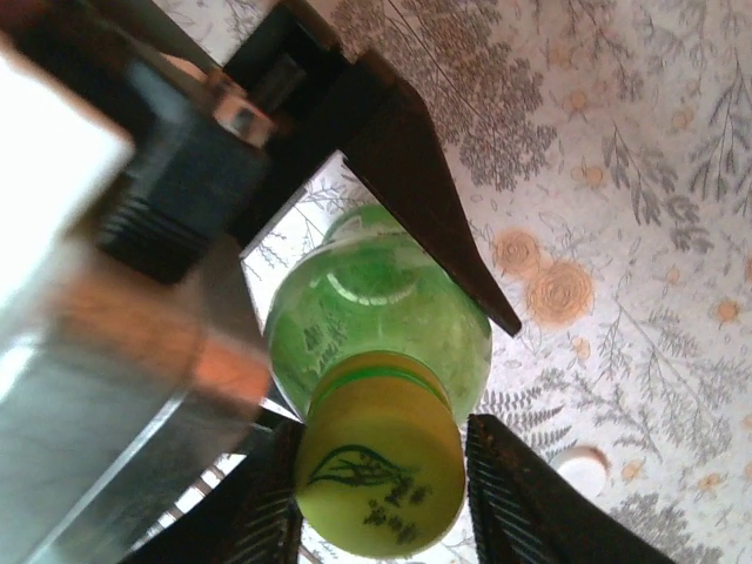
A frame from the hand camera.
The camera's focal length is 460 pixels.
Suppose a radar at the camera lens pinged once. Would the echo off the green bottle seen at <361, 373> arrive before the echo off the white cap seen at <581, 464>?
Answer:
Yes
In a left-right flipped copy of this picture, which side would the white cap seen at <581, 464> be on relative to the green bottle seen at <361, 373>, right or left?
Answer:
Left
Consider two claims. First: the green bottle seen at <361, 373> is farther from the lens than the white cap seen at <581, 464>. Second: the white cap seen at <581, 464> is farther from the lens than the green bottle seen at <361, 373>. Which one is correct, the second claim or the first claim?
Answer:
The second claim
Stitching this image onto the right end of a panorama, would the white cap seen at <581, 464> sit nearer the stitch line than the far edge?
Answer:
No
